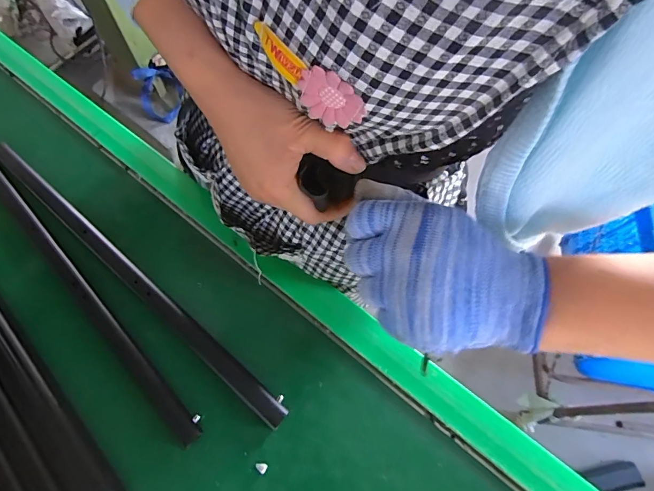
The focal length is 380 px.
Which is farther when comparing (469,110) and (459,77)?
(469,110)

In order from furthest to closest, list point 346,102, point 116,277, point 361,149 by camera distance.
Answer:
point 116,277 → point 361,149 → point 346,102

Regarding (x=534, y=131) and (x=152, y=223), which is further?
(x=152, y=223)

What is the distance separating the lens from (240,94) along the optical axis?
0.842 feet

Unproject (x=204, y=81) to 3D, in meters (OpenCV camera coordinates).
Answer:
(-0.086, -0.115, 0.254)

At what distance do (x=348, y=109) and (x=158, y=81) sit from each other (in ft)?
4.595

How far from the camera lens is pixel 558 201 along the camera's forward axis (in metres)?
0.244

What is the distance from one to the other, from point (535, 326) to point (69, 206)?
0.506m

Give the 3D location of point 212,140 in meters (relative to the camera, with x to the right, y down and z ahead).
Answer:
(-0.113, -0.103, 0.356)

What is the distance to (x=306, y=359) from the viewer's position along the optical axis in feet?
1.325

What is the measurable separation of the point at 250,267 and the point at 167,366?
0.458 feet

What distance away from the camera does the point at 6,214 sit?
0.437m

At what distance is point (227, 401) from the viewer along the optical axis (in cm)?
38.2

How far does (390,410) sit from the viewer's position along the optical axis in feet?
1.269

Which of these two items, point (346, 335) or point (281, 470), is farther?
point (346, 335)

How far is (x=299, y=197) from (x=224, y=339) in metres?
0.210

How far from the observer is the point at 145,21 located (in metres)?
0.255

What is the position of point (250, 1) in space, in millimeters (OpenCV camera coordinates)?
(-39, -124, 186)

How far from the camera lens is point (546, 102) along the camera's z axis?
7.26 inches

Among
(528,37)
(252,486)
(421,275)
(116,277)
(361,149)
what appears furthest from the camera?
(116,277)

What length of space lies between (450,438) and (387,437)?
0.059 meters

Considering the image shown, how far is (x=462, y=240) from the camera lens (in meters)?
0.227

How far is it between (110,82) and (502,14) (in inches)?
63.28
